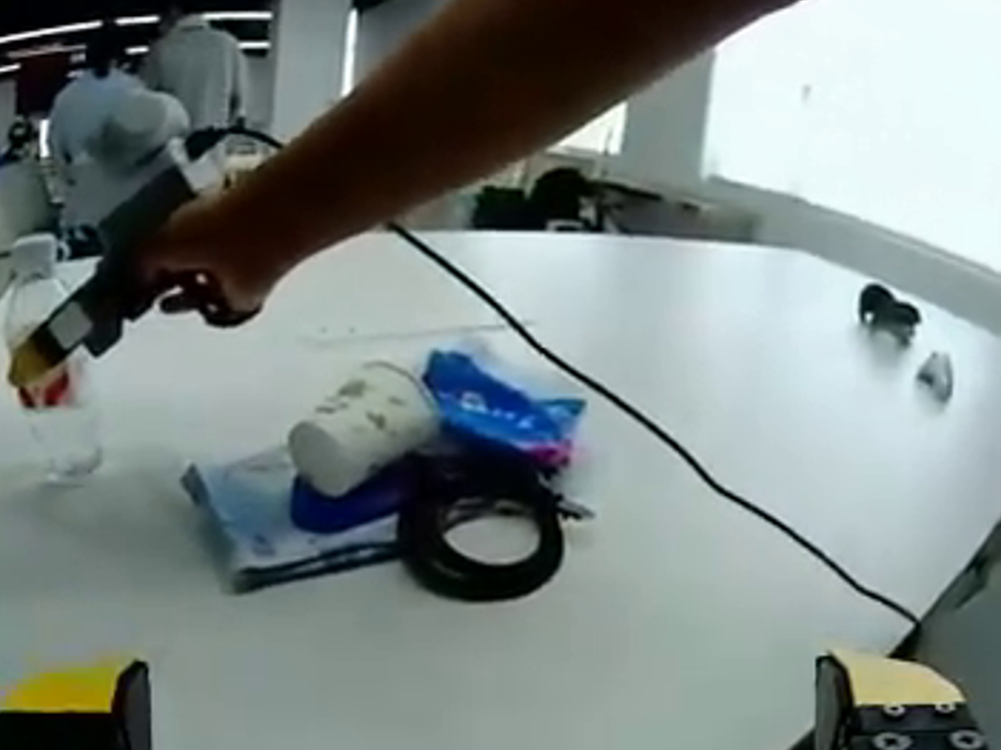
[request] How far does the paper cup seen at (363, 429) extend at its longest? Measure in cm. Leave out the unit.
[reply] 10.0
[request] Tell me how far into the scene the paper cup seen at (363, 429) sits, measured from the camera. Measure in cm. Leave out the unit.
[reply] 36.4
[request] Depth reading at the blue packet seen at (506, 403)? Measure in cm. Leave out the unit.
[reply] 46.4
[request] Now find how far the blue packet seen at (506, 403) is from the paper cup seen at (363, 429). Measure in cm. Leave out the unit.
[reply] 13.8
